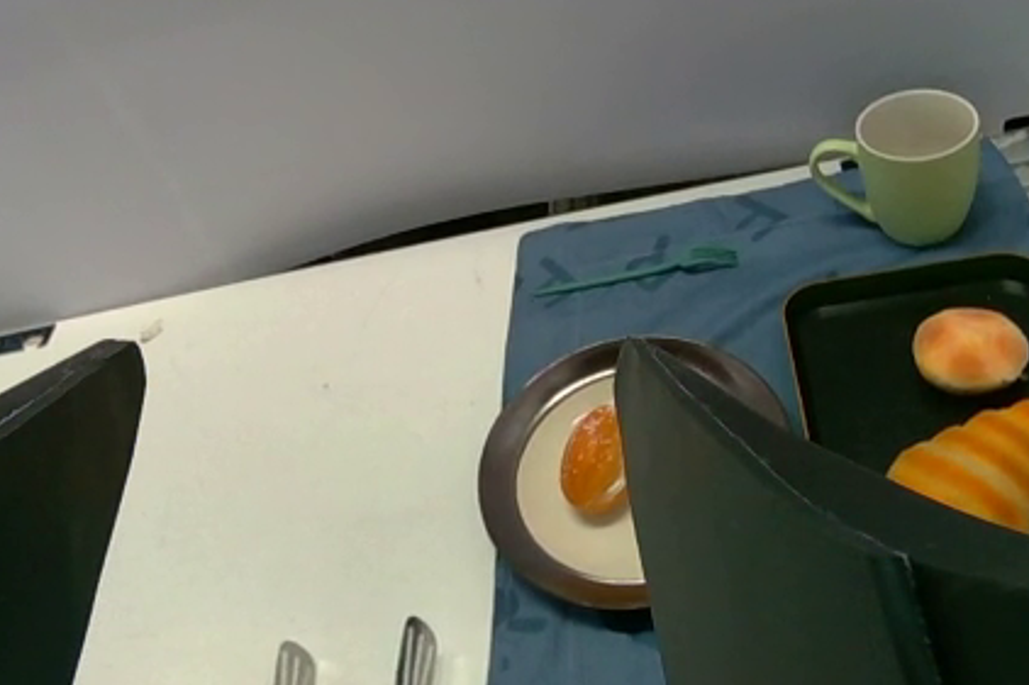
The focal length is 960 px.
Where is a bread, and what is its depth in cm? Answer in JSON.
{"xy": [971, 349], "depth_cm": 62.5}
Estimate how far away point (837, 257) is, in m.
0.764
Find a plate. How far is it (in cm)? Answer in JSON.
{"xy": [581, 559], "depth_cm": 65.3}
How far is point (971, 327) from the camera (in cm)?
63.3
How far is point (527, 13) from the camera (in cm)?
79.8
